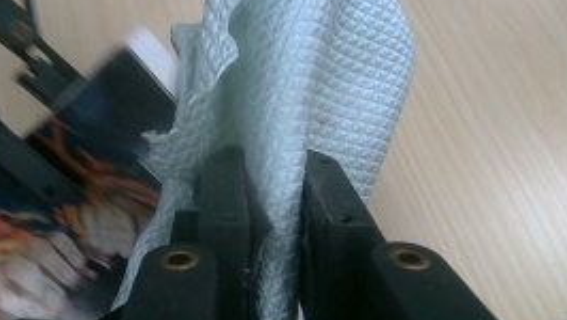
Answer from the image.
(1) I'm trying to figure out how much farther back point <523, 152> is than point <273, 195>. Any idea? A rough figure will do.
Solution: 23 cm
(2) Depth estimate for point <487, 135>, please. A rough figure will do.
Solution: 31 cm
(3) What's the depth of point <212, 193> in this frame? A rough figure will do.
Solution: 8 cm
(4) Checking: how far is point <111, 212> from my camera right now? A rough figure will do.
Solution: 15 cm
